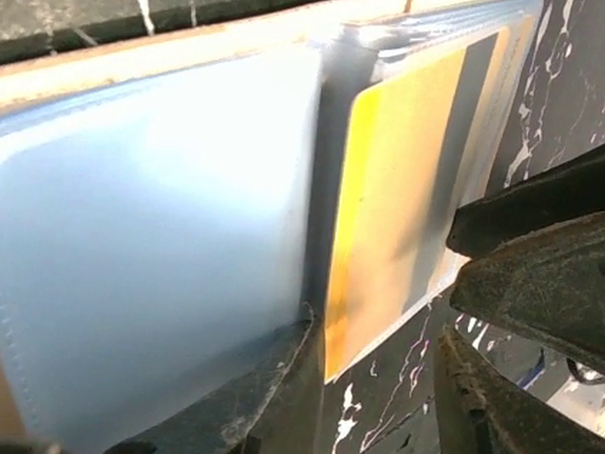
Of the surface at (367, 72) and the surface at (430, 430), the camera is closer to the surface at (367, 72).
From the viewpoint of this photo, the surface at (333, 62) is 116 mm away.
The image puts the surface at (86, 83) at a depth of 88 mm.
